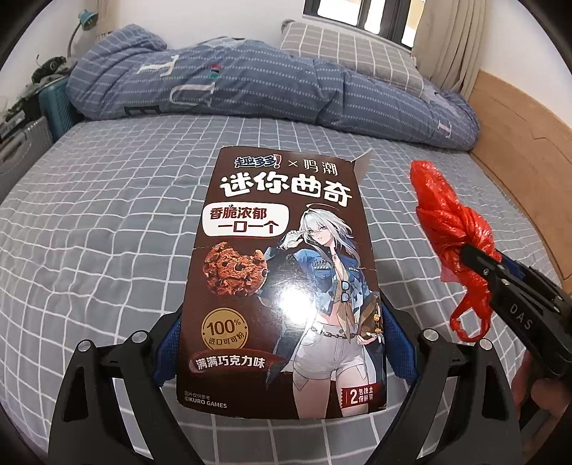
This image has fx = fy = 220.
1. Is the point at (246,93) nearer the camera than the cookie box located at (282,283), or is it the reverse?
The cookie box located at (282,283) is closest.
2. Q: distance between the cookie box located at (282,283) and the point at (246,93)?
Roughly 62.9 cm.
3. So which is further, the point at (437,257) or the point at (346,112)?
Probably the point at (346,112).
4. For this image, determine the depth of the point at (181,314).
8.2 cm, roughly.
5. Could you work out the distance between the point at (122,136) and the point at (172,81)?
22.7 cm or so.
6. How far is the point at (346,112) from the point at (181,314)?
Just about 70.9 cm.
